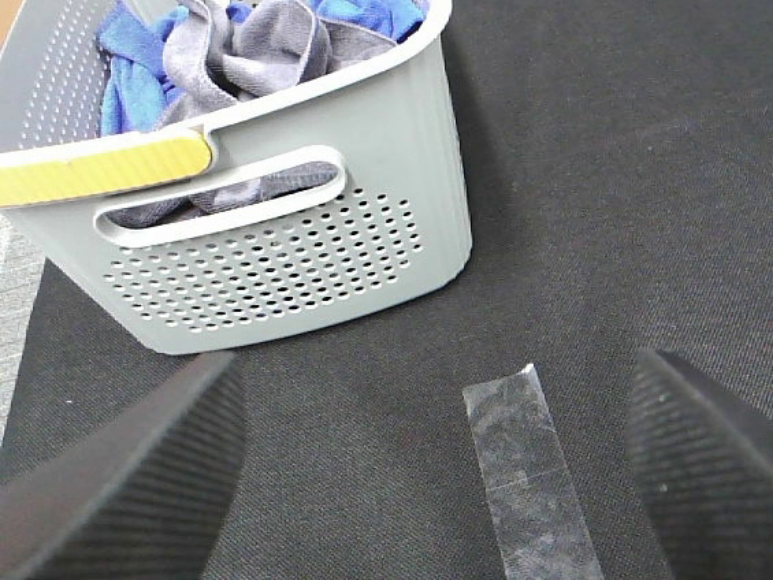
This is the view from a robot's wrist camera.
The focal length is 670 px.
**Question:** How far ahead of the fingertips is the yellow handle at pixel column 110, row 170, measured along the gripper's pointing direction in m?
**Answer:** ~0.180 metres

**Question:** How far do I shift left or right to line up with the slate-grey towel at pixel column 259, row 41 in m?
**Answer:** 0.120 metres left

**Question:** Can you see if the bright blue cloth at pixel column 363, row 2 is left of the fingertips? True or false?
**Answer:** true

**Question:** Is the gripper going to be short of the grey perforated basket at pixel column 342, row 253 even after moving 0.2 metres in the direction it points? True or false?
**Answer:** true

